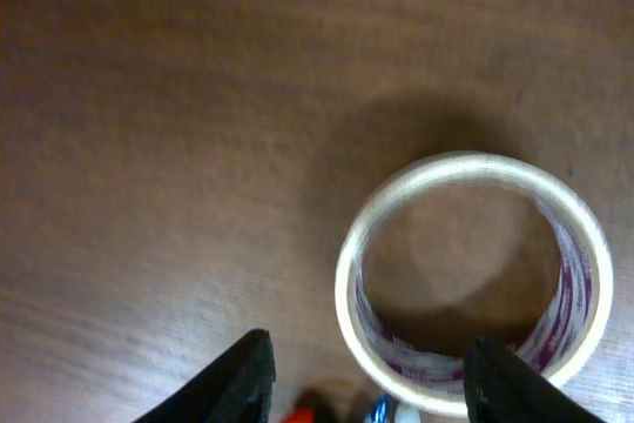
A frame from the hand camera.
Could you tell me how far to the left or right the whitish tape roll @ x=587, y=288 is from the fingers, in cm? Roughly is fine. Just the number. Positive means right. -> +7
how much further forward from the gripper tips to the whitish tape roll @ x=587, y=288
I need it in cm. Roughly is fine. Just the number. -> 3
